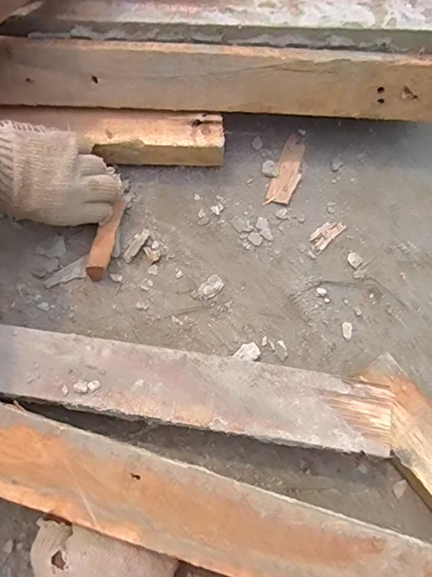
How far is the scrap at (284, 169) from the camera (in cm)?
51.3
